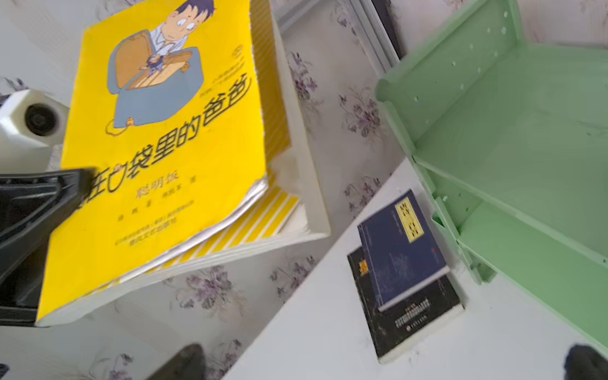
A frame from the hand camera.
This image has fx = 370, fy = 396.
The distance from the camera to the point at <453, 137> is 14.1 inches.
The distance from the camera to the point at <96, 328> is 27.3 inches.
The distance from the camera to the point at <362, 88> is 32.4 inches.
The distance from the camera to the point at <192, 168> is 7.6 inches.
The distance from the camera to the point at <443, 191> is 16.8 inches.
